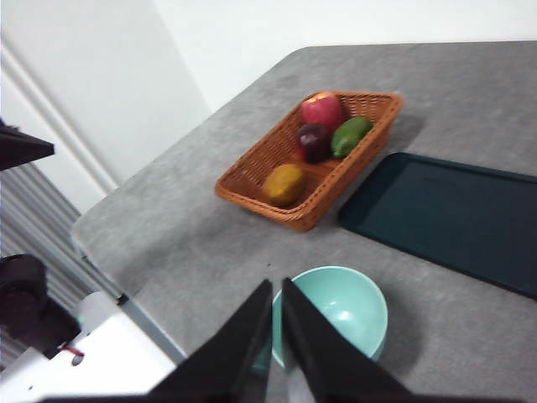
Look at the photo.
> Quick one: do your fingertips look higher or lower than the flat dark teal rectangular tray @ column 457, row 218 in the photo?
Lower.
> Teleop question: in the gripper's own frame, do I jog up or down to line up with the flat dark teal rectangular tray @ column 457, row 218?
Down.
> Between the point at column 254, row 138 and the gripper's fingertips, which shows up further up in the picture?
The point at column 254, row 138.
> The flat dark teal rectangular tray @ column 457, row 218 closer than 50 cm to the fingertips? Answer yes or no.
Yes.
